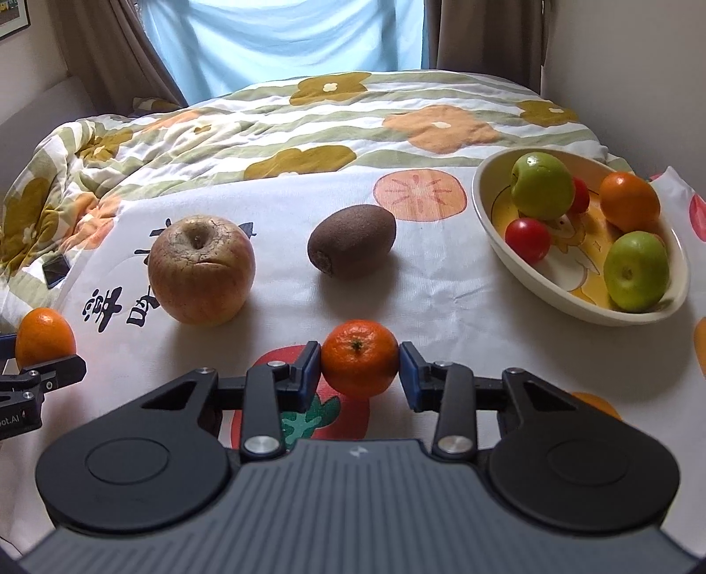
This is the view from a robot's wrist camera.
* **camera range to pixel [199, 223]:** 19.3 cm.
* **pixel [165, 19] distance from lens:** 102.3 cm.
* **pixel [327, 94] depth:** 99.1 cm.
* **d(pixel [129, 266], pixel [404, 155]):** 58.1 cm.
* **how much farther pixel [404, 155] is than pixel [129, 266]:** 41.5 cm.
